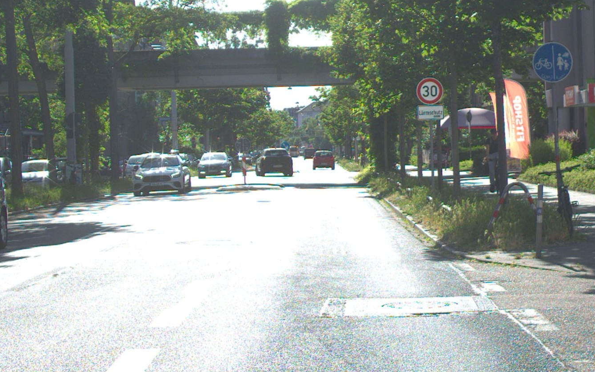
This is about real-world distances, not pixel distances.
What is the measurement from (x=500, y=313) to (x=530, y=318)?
0.65m

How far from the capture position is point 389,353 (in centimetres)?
1080

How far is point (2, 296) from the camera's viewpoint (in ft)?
51.6

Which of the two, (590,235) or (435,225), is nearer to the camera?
(590,235)

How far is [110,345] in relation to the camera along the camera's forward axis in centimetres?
1142

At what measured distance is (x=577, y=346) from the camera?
35.6 ft

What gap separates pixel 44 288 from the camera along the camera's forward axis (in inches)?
642

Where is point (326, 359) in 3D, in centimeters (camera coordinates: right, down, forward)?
(20, 119, 1063)

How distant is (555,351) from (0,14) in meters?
32.9

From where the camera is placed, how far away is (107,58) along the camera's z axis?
61.5 m

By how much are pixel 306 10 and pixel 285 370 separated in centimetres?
6241

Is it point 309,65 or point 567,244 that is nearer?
point 567,244

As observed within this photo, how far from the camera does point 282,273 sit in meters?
18.3

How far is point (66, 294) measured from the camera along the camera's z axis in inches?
618

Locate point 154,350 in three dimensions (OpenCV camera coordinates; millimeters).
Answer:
(-1036, 1186, 11138)

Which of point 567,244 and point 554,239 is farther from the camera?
point 567,244

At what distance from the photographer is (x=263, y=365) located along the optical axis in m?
10.4

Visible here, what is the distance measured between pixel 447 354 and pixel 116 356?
7.67 feet

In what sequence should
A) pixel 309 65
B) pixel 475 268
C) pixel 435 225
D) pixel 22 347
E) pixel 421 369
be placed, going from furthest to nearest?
pixel 309 65
pixel 435 225
pixel 475 268
pixel 22 347
pixel 421 369

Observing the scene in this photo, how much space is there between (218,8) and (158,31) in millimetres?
3348

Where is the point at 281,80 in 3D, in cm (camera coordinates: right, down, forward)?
(-73, -497, 7223)

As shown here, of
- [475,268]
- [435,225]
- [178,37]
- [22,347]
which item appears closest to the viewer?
[22,347]

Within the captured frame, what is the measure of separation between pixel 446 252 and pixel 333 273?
410 centimetres
